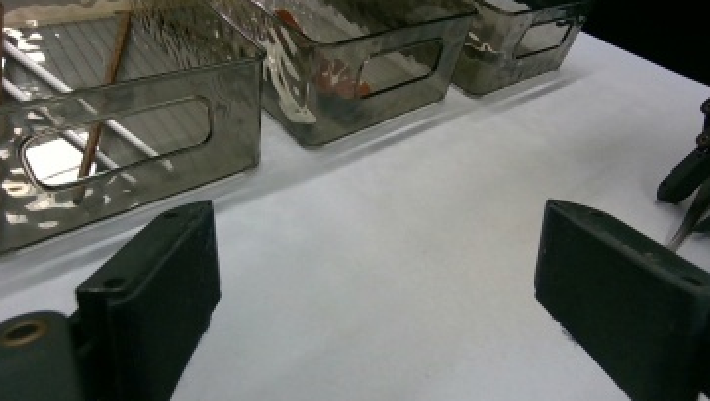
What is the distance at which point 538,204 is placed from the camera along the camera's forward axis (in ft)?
0.957

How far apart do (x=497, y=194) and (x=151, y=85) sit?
219 millimetres

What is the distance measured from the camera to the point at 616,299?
0.078 m

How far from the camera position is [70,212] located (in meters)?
0.205

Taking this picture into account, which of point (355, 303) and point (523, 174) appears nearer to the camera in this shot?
point (355, 303)

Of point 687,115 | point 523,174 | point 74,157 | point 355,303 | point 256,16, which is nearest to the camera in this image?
point 355,303

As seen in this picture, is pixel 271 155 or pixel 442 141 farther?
pixel 442 141

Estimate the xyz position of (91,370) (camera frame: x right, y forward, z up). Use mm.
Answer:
(-38, 60, -24)

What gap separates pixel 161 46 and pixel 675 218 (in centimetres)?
41.6

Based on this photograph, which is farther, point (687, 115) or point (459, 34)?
point (687, 115)

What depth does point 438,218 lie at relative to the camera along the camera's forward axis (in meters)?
0.266

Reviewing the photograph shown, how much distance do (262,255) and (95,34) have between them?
0.280 meters

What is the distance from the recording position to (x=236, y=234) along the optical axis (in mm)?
232

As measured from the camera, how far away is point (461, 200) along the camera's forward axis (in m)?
0.281

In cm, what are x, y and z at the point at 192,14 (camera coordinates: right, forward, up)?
(-10.9, 28.2, 12.5)

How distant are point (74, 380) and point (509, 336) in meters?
0.203

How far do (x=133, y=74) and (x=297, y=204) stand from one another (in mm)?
183

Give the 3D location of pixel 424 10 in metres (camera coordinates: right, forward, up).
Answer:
(0.058, 0.358, 0.159)

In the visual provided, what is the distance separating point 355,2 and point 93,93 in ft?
1.054

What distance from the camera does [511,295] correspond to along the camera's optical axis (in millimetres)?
233

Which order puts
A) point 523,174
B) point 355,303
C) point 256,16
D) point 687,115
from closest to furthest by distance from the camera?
point 355,303
point 256,16
point 523,174
point 687,115

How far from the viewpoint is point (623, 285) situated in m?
0.076

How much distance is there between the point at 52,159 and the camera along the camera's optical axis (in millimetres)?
245
